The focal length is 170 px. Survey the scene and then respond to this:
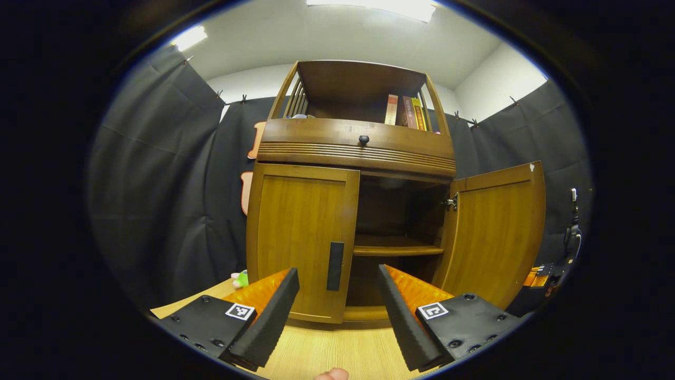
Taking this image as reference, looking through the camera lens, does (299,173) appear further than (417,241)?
No

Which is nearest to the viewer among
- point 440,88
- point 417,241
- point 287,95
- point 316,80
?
point 417,241

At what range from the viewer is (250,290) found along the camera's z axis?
9.2cm

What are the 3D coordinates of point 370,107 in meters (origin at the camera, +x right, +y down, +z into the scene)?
(0.200, -0.560, 0.847)

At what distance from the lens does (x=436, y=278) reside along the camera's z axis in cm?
38.3

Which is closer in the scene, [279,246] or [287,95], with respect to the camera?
[279,246]

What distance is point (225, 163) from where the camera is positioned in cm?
96.7

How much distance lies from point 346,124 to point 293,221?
33.3 centimetres

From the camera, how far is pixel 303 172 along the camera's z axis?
0.414 meters

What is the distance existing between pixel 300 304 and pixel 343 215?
331 millimetres

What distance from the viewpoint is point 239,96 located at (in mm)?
1089

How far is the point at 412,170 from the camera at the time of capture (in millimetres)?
411

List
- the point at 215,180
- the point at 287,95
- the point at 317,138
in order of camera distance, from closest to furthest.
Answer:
the point at 317,138, the point at 215,180, the point at 287,95

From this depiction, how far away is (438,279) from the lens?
0.372 m

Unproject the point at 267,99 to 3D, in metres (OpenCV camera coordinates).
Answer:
(-0.539, -0.836, 1.064)

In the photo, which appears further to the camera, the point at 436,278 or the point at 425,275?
the point at 425,275

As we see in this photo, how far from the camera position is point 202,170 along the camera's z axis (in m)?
0.816

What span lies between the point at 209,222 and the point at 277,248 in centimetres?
79.3

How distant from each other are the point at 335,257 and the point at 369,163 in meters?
0.274

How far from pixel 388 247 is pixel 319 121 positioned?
0.464 m

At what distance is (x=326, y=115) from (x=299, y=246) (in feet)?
2.566

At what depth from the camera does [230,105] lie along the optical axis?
40.90 inches

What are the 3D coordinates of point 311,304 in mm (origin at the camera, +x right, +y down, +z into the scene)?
(-70, 363, 379)
